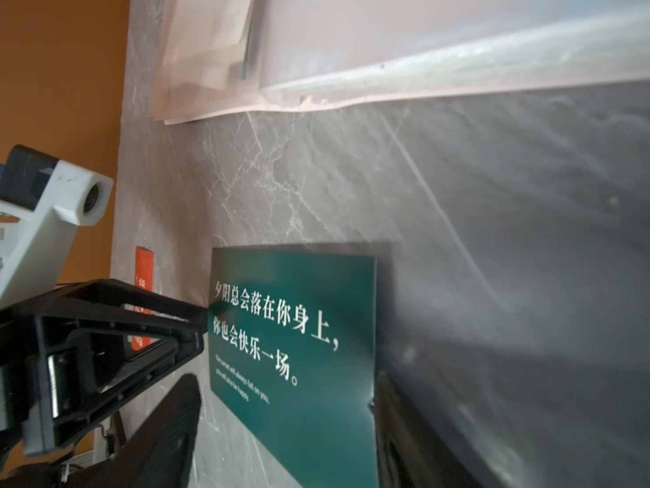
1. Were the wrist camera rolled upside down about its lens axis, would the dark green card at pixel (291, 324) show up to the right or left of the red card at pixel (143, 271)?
left
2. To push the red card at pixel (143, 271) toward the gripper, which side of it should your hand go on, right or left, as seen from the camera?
left
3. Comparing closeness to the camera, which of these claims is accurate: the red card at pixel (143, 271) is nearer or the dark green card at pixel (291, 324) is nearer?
the dark green card is nearer
